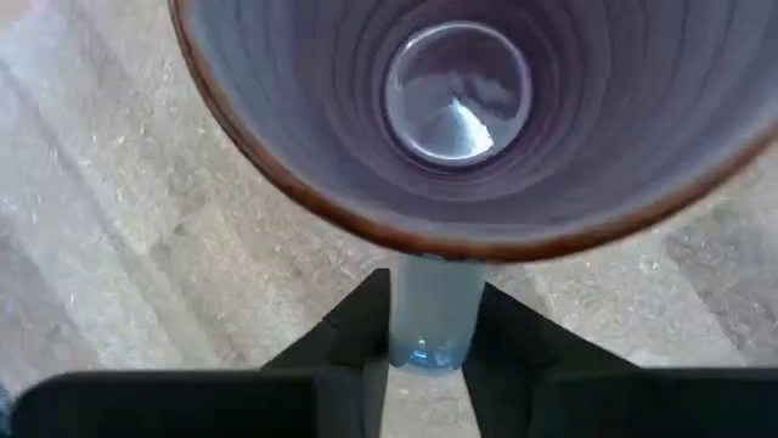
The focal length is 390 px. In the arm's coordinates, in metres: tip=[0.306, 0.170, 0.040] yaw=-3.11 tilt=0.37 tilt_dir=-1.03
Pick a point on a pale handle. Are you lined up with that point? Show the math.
Pale handle: at (434, 314)
Where the gripper would land: (425, 287)
Offset right in the picture ≈ 0.005 m
Offset up in the picture ≈ 0.001 m
Picture right, in the arm's axes = (cos(yaw), sin(yaw)) = (cos(-3.11), sin(-3.11)) = (-1.000, -0.032)
Picture up, in the arm's axes = (-sin(yaw), cos(yaw)) = (0.032, -1.000)
Move = offset right · picture right + offset up · picture up = 0.005 · (-1.000, -0.032) + 0.001 · (0.032, -1.000) = (-0.005, -0.001) m
Goal = tip + move = (0.306, 0.170) + (-0.005, -0.001) = (0.301, 0.169) m
Distance to move = √((-0.005)² + (-0.001)²) = 0.005 m
Lined up (within 0.02 m)? 0.005 < 0.02, so yes
